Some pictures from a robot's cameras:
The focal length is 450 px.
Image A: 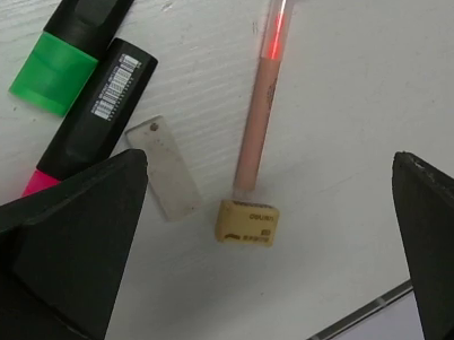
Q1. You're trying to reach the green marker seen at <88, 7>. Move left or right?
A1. My answer: left.

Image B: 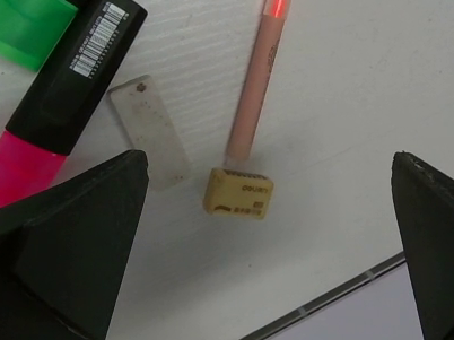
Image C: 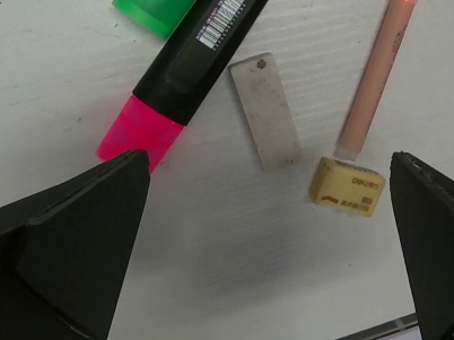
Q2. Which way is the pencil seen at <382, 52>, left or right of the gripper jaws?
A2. From what I can see, right.

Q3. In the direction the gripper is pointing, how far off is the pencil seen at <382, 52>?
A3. Still 3 inches.

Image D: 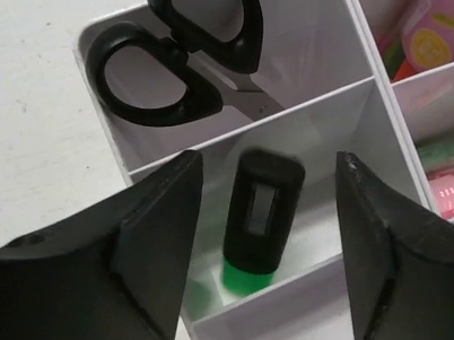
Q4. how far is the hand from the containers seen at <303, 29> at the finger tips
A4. Approximately 3 inches.

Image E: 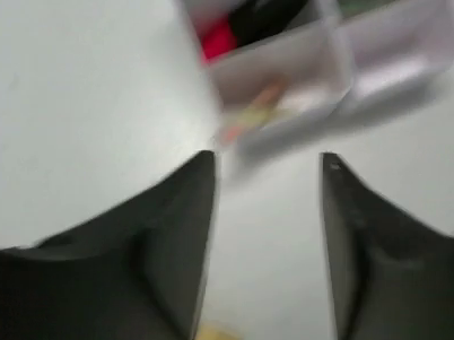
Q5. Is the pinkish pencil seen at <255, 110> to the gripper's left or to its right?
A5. Left!

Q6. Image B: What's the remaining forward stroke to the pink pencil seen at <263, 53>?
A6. Approximately 3 inches.

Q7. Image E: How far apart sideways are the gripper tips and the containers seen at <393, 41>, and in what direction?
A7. 4 inches right or so.

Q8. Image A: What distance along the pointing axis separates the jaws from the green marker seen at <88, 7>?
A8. About 3 inches along the axis.

